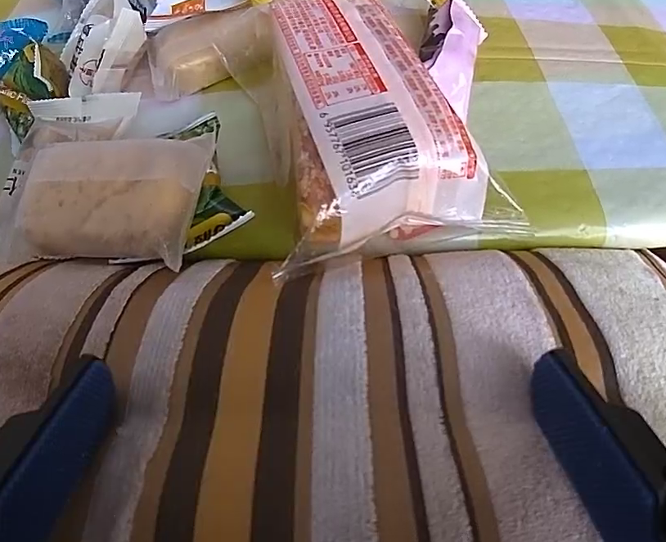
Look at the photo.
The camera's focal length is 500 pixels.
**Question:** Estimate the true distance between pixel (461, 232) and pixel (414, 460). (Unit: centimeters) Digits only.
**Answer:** 10.2

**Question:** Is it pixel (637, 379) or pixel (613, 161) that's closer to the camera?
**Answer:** pixel (637, 379)

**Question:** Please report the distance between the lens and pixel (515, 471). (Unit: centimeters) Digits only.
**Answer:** 9.2

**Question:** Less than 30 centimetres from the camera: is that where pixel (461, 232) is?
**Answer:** yep

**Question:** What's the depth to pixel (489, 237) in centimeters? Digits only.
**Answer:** 18.4

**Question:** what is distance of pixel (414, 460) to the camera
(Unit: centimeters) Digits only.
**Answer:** 9.6

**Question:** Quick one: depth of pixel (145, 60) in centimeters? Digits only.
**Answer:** 21.2

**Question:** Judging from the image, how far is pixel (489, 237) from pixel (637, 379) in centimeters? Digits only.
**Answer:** 8.6

